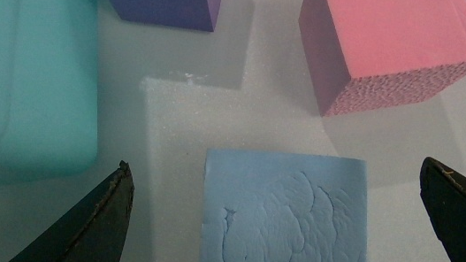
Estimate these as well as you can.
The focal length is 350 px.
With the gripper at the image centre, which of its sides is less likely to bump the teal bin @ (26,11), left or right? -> Right
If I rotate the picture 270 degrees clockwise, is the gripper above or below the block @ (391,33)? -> Below
